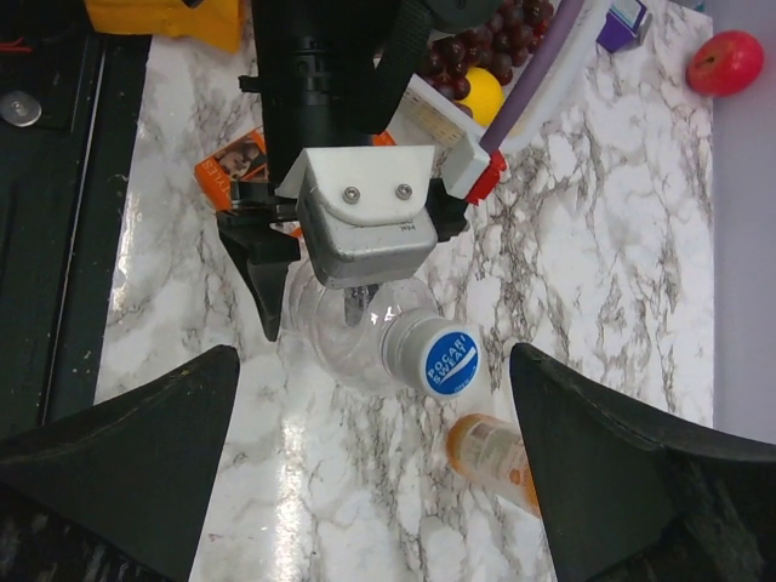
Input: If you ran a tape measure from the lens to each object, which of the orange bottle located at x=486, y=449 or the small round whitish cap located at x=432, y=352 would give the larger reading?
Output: the orange bottle
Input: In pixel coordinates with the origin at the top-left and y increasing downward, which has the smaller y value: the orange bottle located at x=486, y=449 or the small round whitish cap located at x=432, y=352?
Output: the small round whitish cap
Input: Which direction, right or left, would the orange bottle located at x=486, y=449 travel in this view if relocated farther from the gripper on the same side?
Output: right
